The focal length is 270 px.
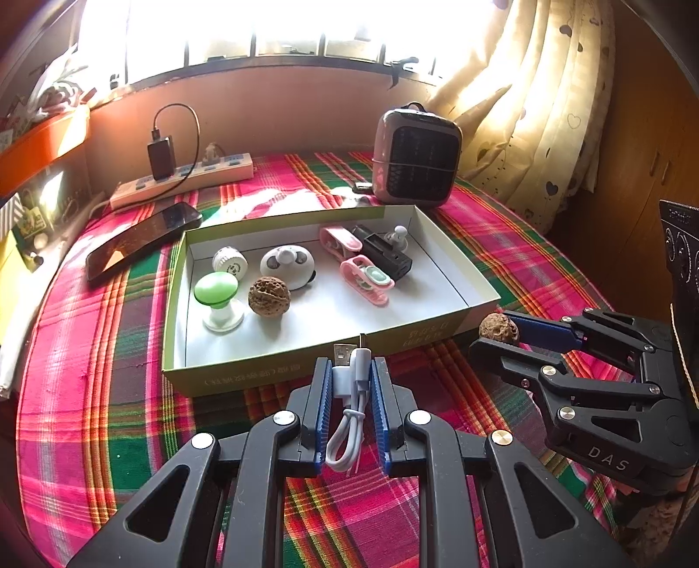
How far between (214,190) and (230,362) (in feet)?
1.05

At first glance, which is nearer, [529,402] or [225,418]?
[225,418]

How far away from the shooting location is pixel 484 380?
0.18 m

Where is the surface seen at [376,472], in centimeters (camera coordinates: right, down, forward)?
(1.6, 10.1, 13.1)

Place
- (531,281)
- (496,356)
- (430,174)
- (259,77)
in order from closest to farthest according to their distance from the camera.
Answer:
(496,356), (531,281), (430,174), (259,77)

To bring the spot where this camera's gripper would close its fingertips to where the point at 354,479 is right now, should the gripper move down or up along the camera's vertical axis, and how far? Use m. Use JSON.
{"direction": "down", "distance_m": 0.068}

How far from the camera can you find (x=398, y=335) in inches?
6.56

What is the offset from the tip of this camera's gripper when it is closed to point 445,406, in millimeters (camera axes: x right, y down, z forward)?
(65, 39, 34)

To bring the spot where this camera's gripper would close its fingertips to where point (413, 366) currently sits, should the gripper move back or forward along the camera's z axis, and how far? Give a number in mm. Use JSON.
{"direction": "forward", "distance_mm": 53}

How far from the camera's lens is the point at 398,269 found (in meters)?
0.23

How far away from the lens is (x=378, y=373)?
10.5 cm

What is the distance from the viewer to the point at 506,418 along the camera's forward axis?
158 millimetres

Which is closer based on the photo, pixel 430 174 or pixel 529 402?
pixel 529 402

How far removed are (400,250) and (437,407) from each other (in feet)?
0.51

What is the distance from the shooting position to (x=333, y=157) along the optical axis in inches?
19.40

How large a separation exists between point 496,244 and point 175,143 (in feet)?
2.00

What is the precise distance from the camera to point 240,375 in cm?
14.2

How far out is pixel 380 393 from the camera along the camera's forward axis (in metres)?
0.09

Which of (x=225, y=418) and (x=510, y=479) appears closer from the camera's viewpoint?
(x=510, y=479)

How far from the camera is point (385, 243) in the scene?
243mm

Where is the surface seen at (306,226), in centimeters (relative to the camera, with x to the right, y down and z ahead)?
(-4.2, -6.9, 25.3)

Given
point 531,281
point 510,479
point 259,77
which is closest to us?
point 510,479

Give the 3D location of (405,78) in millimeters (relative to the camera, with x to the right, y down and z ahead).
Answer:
(127, -498, 456)

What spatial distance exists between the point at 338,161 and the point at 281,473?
0.52 m

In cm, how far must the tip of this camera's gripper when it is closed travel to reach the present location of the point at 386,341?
4.3

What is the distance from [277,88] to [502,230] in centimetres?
49.6

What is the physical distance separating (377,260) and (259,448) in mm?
197
